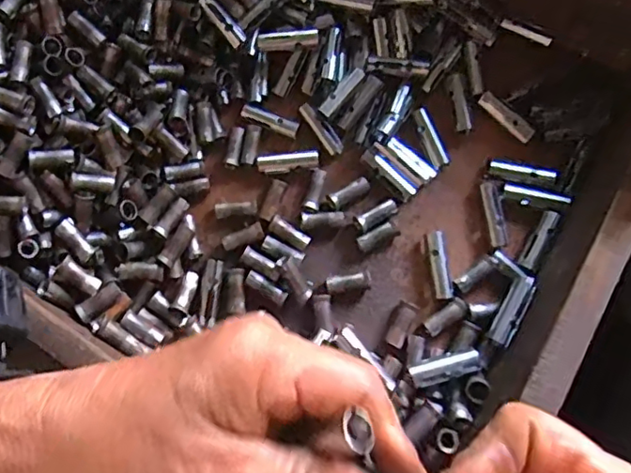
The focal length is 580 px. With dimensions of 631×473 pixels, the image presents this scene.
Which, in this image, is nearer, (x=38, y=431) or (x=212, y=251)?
(x=38, y=431)

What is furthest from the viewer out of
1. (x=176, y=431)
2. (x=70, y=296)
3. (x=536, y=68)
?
(x=536, y=68)

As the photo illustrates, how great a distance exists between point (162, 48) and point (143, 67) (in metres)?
0.02

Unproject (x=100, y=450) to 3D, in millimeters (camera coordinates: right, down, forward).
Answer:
(-74, 71, 201)

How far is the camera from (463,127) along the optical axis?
361mm

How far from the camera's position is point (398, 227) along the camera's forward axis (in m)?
0.35

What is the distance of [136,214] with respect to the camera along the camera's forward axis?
325 millimetres

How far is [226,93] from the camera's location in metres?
0.35

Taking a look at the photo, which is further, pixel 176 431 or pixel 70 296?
pixel 70 296

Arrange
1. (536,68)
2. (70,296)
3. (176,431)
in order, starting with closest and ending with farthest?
(176,431) → (70,296) → (536,68)

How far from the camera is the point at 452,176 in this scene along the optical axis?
363mm

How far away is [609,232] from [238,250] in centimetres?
19.0

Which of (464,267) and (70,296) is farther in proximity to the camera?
(464,267)

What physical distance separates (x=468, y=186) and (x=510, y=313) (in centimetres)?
7.6

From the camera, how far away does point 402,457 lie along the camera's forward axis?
217 millimetres

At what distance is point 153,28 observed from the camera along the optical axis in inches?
12.77

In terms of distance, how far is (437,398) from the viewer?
334 mm

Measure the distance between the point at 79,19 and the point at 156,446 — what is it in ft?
0.77

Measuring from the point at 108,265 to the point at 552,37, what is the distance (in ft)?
0.99

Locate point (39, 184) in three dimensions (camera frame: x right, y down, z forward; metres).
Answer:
(-0.156, -0.029, 0.307)

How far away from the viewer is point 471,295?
1.163 ft

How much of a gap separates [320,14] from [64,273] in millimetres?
220

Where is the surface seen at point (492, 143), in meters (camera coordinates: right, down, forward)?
(0.105, -0.060, 0.366)
